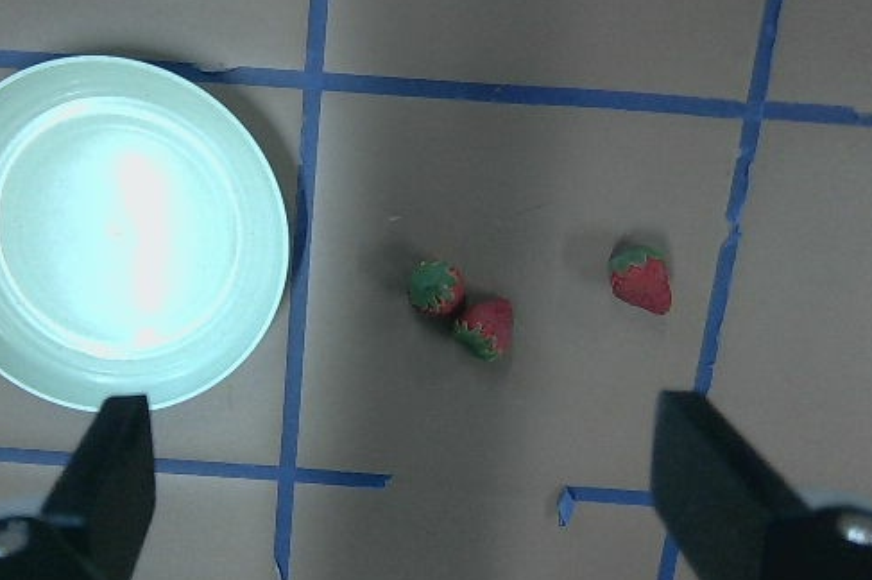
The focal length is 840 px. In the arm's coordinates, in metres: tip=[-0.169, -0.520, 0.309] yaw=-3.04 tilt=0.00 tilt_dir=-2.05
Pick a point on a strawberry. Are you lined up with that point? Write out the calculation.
Strawberry: at (638, 272)
Where the gripper would land: (373, 172)
Gap right in the image ≈ 0.138 m
Gap up in the image ≈ -0.052 m
Image right, in the arm's axes = (cos(yaw), sin(yaw)) = (cos(-3.04), sin(-3.04)) = (-0.995, -0.101)
Image up, in the arm's axes = (-sin(yaw), cos(yaw)) = (0.101, -0.995)
Move = gap right × image right + gap up × image up = 0.138 × (-0.995, -0.101) + (-0.052) × (0.101, -0.995) = (-0.143, 0.038) m
New position = tip + move = (-0.169, -0.520) + (-0.143, 0.038) = (-0.312, -0.482) m
Distance to move = √((-0.143)² + 0.038²) = 0.148 m
Lined up (within 0.02 m)? 0.148 ≥ 0.02, so no
